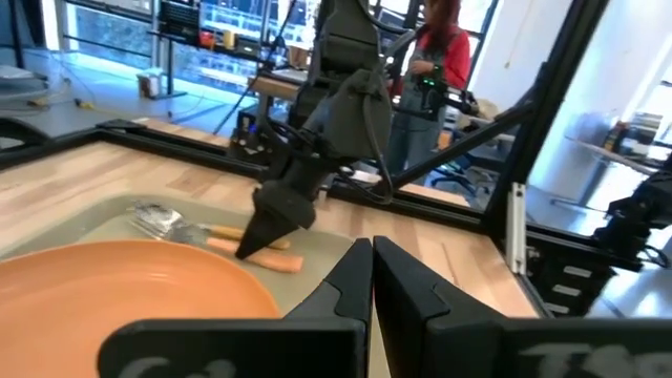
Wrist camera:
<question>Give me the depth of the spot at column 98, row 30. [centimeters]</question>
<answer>396.7 cm</answer>
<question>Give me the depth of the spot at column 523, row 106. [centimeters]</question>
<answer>52.6 cm</answer>
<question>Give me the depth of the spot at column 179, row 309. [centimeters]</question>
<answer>29.4 cm</answer>
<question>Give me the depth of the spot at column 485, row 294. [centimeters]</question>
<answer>43.7 cm</answer>
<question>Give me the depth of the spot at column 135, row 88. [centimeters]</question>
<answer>390.8 cm</answer>
